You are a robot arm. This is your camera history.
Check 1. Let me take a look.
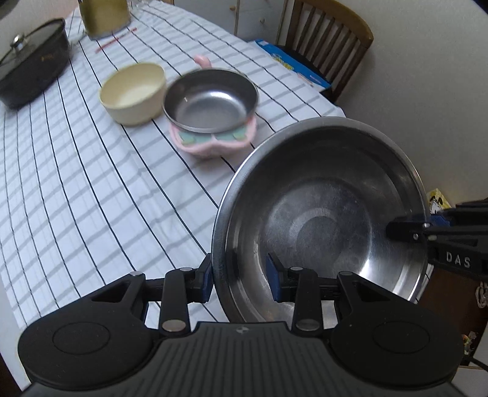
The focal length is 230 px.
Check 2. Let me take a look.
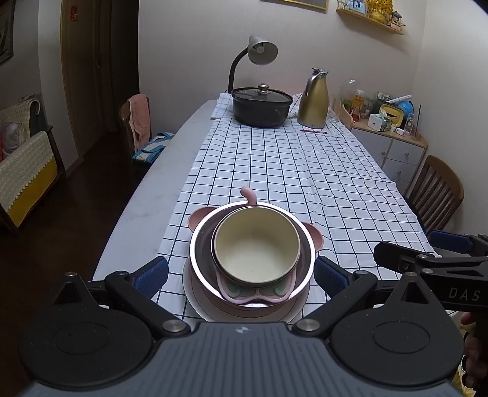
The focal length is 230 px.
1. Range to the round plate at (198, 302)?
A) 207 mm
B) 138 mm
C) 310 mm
C
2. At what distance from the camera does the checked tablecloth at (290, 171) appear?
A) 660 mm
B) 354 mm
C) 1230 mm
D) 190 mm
A
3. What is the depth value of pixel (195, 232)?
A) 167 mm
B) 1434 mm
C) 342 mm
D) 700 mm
C
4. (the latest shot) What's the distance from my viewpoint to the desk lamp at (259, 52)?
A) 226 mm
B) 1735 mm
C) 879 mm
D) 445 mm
C
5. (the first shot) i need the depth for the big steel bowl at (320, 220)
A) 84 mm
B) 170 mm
B
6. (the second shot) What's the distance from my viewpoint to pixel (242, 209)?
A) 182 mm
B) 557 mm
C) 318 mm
C
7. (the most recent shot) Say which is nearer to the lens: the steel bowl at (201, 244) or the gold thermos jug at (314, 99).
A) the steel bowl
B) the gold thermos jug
A
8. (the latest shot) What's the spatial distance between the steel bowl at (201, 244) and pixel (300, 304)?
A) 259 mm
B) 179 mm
B
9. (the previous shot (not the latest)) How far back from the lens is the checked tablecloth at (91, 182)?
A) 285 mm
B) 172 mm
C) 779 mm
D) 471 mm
A
